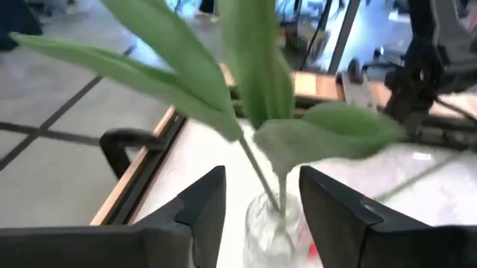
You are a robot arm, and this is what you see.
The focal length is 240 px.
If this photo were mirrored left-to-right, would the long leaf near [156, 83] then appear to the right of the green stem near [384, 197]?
yes
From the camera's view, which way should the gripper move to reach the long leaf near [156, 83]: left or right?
left
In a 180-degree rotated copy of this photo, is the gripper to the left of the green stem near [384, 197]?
no
